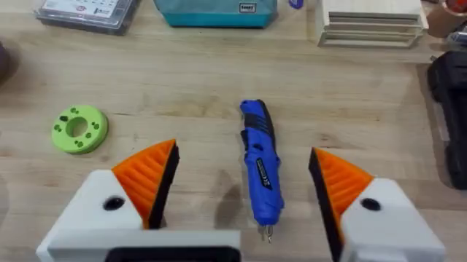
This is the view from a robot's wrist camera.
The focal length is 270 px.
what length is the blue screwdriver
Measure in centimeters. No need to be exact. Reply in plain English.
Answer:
Roughly 21 cm at its longest.
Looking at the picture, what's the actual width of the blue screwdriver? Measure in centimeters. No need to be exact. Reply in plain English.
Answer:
About 5 cm across.
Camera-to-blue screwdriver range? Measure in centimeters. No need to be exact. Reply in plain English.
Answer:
It's roughly 43 cm from the lens.
